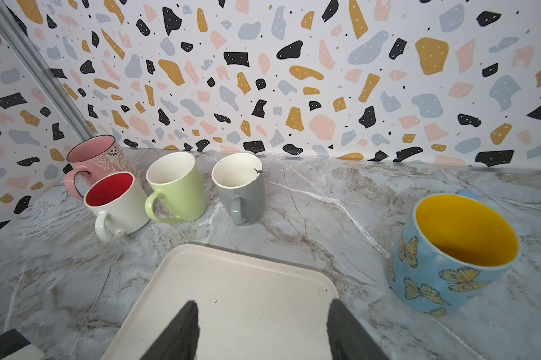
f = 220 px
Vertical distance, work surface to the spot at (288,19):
247 millimetres
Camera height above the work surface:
307 millimetres
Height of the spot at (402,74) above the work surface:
154 millimetres
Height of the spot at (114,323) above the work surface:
0 millimetres
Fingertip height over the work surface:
206 millimetres
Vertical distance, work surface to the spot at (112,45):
239 millimetres
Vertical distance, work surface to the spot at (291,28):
234 millimetres
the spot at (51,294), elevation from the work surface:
0 millimetres
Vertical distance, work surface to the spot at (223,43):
223 millimetres
